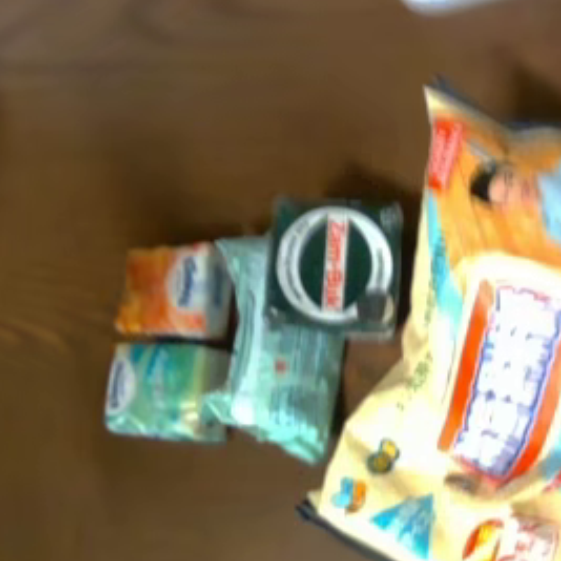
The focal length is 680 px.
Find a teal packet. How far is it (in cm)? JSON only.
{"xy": [274, 400], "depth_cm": 33.8}
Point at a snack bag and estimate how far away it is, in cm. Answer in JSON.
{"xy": [175, 295], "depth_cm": 38.9}
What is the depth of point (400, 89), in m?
0.361
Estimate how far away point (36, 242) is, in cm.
52.7
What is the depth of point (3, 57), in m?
0.590
